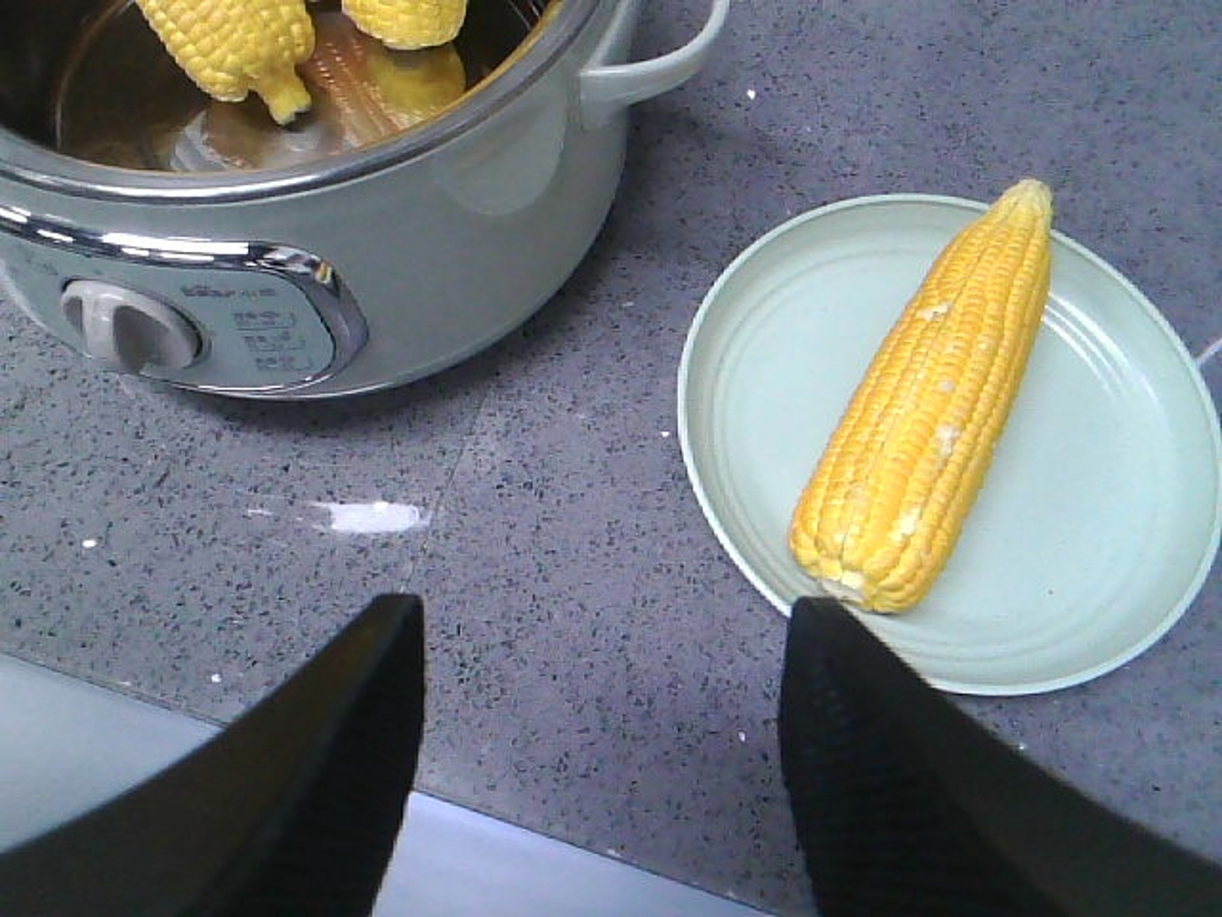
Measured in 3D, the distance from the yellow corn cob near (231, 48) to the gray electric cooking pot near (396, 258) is 4.4 inches.
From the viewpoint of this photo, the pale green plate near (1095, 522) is 13.9 inches away.
